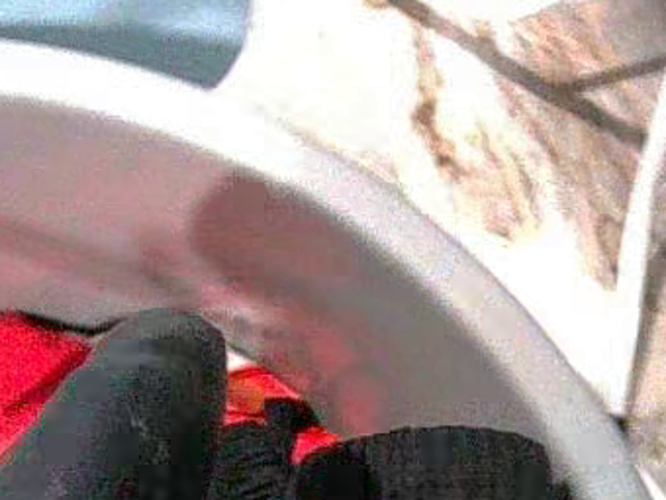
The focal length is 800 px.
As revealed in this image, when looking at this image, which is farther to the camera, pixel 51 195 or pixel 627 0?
pixel 627 0

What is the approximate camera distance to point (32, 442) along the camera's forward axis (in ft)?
0.231

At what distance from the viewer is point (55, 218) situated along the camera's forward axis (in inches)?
7.11

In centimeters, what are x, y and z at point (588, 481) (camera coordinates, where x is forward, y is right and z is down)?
(14.9, 5.0, 4.5)

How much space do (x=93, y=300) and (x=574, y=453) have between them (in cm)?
13.0

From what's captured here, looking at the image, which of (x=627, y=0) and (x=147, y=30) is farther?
(x=627, y=0)

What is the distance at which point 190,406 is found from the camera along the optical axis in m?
0.083

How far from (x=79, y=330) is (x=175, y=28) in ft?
0.375

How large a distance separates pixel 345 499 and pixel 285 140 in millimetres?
68

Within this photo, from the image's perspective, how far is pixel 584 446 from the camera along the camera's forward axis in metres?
0.150

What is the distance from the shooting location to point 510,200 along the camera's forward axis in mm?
837

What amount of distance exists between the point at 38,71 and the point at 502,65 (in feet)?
2.649

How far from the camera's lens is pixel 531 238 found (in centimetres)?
82.4

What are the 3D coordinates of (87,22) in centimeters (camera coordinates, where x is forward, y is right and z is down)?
(26.1, -7.7, -7.1)

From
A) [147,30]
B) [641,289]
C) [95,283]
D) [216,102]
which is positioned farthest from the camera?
[641,289]

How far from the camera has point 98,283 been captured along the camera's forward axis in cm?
20.5

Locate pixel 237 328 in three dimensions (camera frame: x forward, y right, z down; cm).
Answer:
(21.7, -2.5, 2.2)

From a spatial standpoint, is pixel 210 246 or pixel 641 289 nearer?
pixel 210 246

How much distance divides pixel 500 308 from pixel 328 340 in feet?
0.160

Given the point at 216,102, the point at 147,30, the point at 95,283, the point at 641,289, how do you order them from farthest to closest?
1. the point at 641,289
2. the point at 147,30
3. the point at 95,283
4. the point at 216,102

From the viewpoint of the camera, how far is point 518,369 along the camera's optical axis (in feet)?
0.511

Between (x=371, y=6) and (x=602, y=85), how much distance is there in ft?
0.913

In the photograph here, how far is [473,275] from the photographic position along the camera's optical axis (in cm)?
16.1
